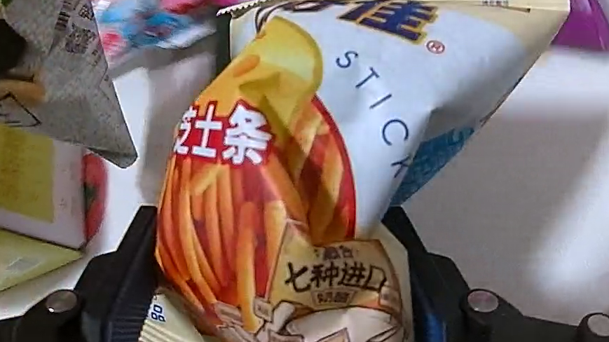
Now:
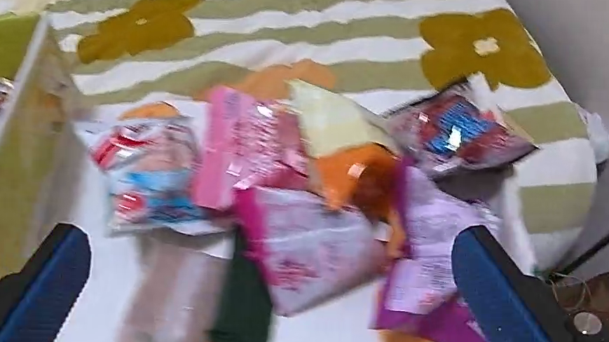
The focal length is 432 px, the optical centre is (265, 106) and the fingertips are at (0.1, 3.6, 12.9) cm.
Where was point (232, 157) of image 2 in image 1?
out of view
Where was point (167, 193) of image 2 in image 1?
[140, 14]
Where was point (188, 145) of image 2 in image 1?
out of view
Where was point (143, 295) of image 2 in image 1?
[158, 117]
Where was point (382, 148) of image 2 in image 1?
out of view
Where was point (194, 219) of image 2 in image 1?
[184, 29]
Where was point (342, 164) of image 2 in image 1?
out of view
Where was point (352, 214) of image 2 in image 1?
out of view
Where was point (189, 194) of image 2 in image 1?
[163, 5]
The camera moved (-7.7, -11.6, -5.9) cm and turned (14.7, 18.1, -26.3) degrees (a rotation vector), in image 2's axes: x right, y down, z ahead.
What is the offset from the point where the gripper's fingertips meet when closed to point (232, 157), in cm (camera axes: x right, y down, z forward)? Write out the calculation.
Match in image 1: out of view, so can't triangulate
Estimated depth: about 35.2 cm
Right of the camera = (x - centre x) * depth / focal length = (232 - 265) * 35.2 / 432 = -2.7 cm
Down from the camera = (y - centre y) * depth / focal length = (157 - 106) * 35.2 / 432 = 4.2 cm
Offset = (right, down, depth) - fingertips = (-2.7, 4.2, 35.2) - (0.1, 3.6, 12.9) = (-2.8, 0.6, 22.3) cm
Would the fingertips close on that exact spot? no
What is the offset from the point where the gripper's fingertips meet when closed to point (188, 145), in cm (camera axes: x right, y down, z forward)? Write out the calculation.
Match in image 1: out of view, so can't triangulate
Estimated depth: about 35.8 cm
Right of the camera = (x - centre x) * depth / focal length = (188 - 265) * 35.8 / 432 = -6.4 cm
Down from the camera = (y - centre y) * depth / focal length = (145 - 106) * 35.8 / 432 = 3.2 cm
Offset = (right, down, depth) - fingertips = (-6.4, 3.2, 35.8) - (0.1, 3.6, 12.9) = (-6.5, -0.4, 22.9) cm
Would the fingertips close on that exact spot? no
